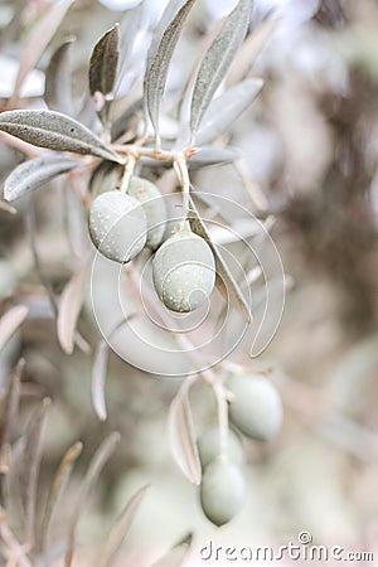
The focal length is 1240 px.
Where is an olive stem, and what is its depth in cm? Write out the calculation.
Location: (175, 334)
Opposite edges: (126, 267), (214, 383)
Span in the image = √((214 − 126)² + (383 − 267)²) = 146 px
Actual span ≈ 4.5 cm
Distance = focal length × actual span / span in the image = 1240 × 4.5 / 146 = 38.2 cm
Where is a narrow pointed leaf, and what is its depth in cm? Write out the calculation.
Location: (221, 269)
Opposite edges: (190, 198), (248, 321)
Span in the image = √((248 − 190)² + (321 − 198)²) = 136 px
Actual span ≈ 3.5 cm
Distance = focal length × actual span / span in the image = 1240 × 3.5 / 136 = 31.9 cm
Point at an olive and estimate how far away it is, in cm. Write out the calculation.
Location: (184, 271)
Opposite edges: (183, 311), (185, 228)
Span in the image = √((185 − 183)² + (311 − 228)²) = 83 px
Actual span ≈ 2.0 cm
Distance = focal length × actual span / span in the image = 1240 × 2.0 / 83 = 29.9 cm
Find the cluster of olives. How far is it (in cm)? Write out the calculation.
Location: (231, 461)
Opposite edges: (208, 518), (262, 376)
Span in the image = √((262 − 208)² + (518 − 376)²) = 152 px
Actual span ≈ 4.5 cm
Distance = focal length × actual span / span in the image = 1240 × 4.5 / 152 = 36.7 cm
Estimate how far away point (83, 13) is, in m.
0.461
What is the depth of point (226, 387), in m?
0.384
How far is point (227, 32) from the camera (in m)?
0.343
